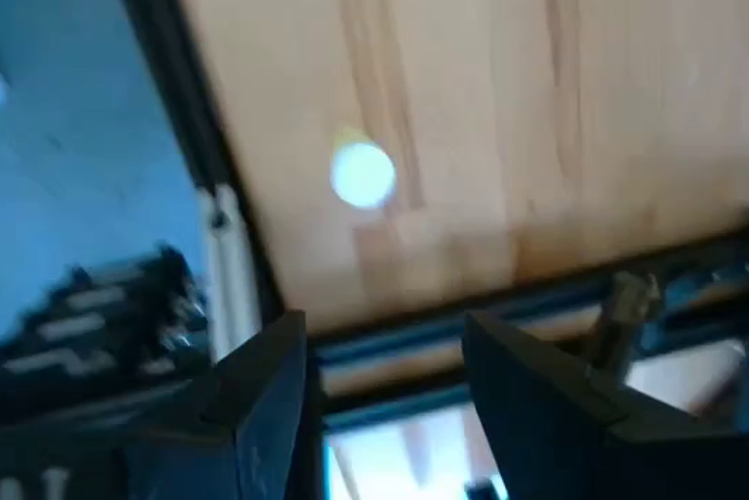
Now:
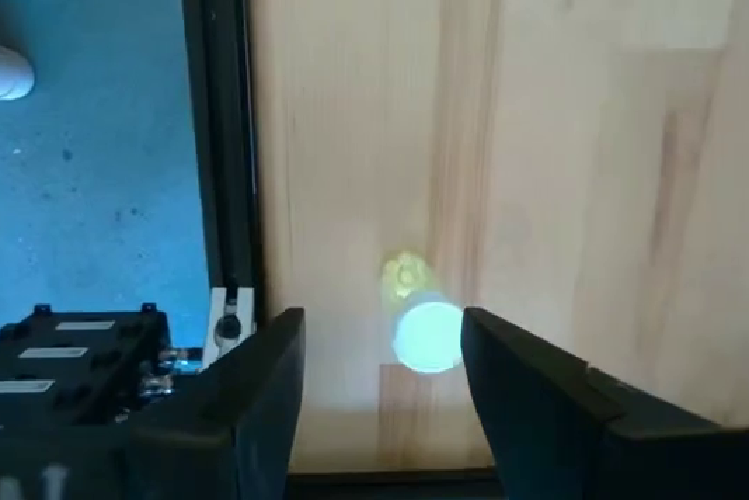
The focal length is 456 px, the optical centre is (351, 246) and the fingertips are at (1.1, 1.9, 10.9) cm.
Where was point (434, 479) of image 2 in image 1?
[426, 314]
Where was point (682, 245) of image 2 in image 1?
[581, 73]
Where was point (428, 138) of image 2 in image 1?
[344, 50]
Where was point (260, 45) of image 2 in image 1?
out of view
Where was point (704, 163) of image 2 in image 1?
[584, 11]
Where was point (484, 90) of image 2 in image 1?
out of view
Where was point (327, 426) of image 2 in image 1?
[320, 286]
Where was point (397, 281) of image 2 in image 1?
[342, 144]
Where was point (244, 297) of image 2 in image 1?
[225, 194]
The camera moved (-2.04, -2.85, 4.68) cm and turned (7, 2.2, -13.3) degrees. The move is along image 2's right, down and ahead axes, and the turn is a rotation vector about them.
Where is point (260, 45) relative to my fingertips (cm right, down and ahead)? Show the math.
In image 1: out of view, so can't triangulate
Estimated depth ≈ 18.9 cm
Right of the camera = (x - centre x) · depth / focal length = (260 - 351) · 18.9 / 456 = -3.8 cm
Down from the camera = (y - centre y) · depth / focal length = (45 - 246) · 18.9 / 456 = -8.3 cm
Offset = (right, down, depth) - fingertips = (-3.8, -8.3, 18.9) - (1.1, 1.9, 10.9) = (-4.9, -10.2, 8.0) cm
Between the fingers? no
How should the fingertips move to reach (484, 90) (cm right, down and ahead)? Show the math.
In image 1: out of view, so can't triangulate
Estimated depth ≈ 19.3 cm
Right of the camera = (x - centre x) · depth / focal length = (484 - 351) · 19.3 / 456 = 5.6 cm
Down from the camera = (y - centre y) · depth / focal length = (90 - 246) · 19.3 / 456 = -6.6 cm
Offset = (right, down, depth) - fingertips = (5.6, -6.6, 19.3) - (1.1, 1.9, 10.9) = (4.5, -8.5, 8.4) cm
Between the fingers? no
